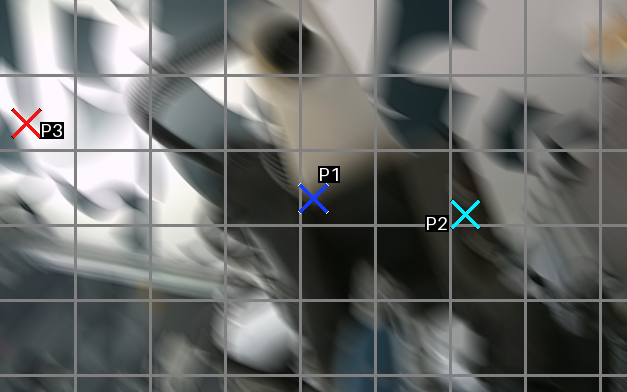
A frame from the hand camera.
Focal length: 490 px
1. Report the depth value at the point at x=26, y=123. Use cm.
79.6
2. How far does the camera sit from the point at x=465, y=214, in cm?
17.5
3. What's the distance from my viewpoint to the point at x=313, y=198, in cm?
19.7
